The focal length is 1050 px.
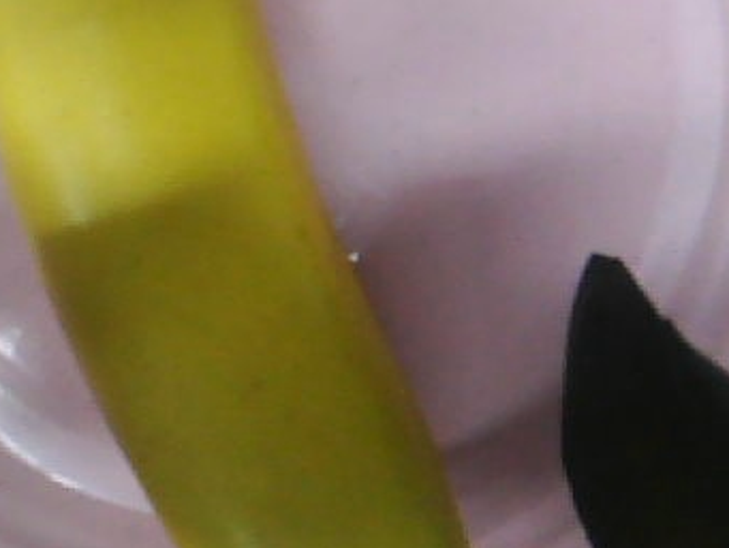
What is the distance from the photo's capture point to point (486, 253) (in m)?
0.172

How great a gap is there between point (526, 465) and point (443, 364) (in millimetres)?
21

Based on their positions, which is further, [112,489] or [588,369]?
[112,489]

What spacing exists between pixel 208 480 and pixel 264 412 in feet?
0.036

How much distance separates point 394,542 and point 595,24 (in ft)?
0.289

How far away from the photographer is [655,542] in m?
0.103

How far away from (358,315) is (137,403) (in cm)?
3.0

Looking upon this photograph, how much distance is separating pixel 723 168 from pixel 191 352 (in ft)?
0.314

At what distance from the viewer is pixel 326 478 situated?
129 mm

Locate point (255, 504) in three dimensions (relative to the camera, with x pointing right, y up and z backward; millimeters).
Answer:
(-13, -27, -129)

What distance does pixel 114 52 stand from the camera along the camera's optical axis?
12.2cm

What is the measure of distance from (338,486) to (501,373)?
0.051 meters

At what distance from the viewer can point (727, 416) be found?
0.092 metres

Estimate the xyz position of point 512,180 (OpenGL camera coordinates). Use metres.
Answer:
(0.024, 0.015, -0.171)

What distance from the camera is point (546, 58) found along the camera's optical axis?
169 mm

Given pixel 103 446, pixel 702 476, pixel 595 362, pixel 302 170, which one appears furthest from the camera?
pixel 103 446

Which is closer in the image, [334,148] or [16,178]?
[16,178]

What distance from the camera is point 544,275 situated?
17.3 centimetres

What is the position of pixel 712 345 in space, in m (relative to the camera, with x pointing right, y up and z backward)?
(0.055, -0.011, -0.173)

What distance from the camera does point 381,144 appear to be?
6.61 inches

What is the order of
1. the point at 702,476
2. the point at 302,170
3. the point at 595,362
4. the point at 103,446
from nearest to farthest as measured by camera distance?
1. the point at 702,476
2. the point at 595,362
3. the point at 302,170
4. the point at 103,446

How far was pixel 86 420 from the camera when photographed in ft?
0.541

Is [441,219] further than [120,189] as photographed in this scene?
Yes
